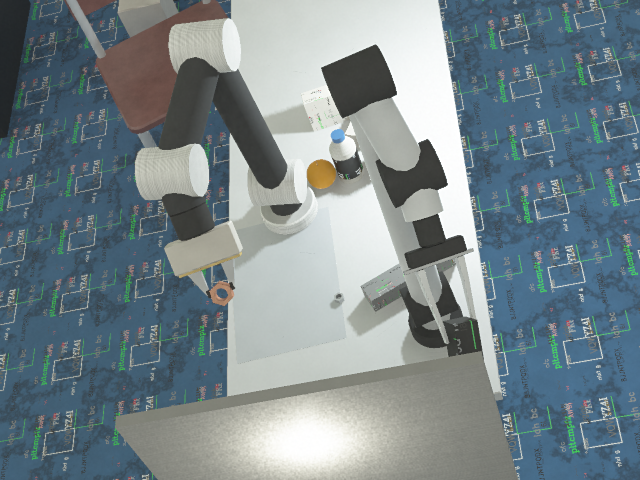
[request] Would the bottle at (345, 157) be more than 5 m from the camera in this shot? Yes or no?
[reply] No
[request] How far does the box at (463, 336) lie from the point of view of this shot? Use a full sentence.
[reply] Seen from the camera, the box at (463, 336) lies at a depth of 1.81 m.
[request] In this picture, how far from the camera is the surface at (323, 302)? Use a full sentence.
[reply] In this image, the depth of the surface at (323, 302) is roughly 2.41 m.
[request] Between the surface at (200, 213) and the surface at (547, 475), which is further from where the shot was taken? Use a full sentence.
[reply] Comparing the surface at (200, 213) and the surface at (547, 475), the more distant object is the surface at (547, 475).
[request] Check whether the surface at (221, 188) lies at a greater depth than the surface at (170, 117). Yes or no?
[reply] Yes
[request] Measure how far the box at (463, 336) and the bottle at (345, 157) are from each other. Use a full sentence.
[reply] Taking depth into account, the box at (463, 336) and the bottle at (345, 157) are 0.80 m apart.
